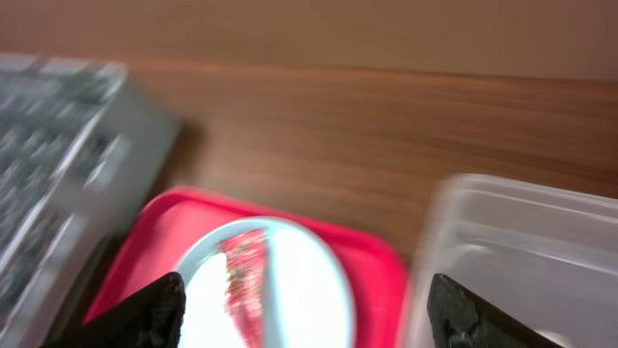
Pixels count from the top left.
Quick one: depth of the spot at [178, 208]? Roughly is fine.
36 cm
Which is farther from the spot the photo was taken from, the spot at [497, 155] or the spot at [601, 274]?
the spot at [497, 155]
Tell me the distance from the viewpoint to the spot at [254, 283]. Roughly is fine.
30 cm
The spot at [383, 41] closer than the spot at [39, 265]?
no
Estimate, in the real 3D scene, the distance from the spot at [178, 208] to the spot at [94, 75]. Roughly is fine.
18 cm
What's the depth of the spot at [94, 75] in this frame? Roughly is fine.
36 cm
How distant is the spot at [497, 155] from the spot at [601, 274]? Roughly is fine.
13 cm
